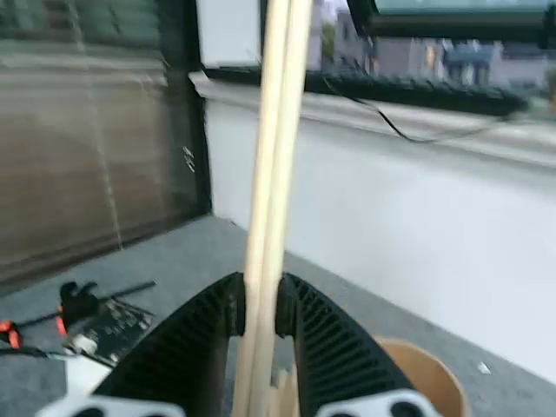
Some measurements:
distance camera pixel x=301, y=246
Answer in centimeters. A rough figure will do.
About 65cm.

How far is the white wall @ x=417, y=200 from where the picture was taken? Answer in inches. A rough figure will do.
About 19in.

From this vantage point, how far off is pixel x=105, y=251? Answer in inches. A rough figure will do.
About 27in.

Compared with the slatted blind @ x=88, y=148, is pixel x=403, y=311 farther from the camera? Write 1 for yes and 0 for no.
0

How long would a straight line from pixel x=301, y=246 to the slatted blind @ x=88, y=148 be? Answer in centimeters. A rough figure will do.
About 38cm.

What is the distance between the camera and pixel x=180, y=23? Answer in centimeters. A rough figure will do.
About 67cm.

